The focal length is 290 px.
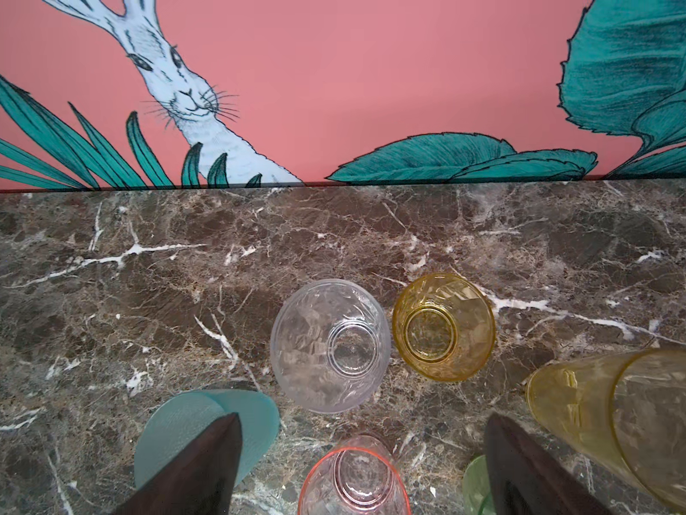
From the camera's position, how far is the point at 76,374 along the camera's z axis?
37.3 centimetres

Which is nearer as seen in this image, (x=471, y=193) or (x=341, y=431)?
(x=341, y=431)

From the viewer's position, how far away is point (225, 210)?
1.343 feet

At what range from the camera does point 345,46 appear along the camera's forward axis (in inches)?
9.70

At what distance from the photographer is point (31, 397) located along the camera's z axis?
37.3 cm

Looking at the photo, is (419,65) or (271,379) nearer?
(419,65)

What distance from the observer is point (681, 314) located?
28.2 centimetres

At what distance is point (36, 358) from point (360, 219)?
17.45 inches

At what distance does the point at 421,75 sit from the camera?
10.32 inches

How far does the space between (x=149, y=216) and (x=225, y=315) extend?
18.6 centimetres

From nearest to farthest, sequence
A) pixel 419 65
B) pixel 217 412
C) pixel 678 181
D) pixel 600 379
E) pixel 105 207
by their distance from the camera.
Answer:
pixel 600 379 < pixel 217 412 < pixel 419 65 < pixel 678 181 < pixel 105 207

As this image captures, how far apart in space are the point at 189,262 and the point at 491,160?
40.5 cm

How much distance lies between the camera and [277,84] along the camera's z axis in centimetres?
28.5

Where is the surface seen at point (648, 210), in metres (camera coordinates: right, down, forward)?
(0.359, -0.052, 0.318)

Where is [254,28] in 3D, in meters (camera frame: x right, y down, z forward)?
(-0.070, -0.171, 0.241)

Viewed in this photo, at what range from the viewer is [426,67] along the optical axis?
0.838ft

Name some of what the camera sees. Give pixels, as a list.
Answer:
- clear glass [330, 346]

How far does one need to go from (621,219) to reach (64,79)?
23.76 inches
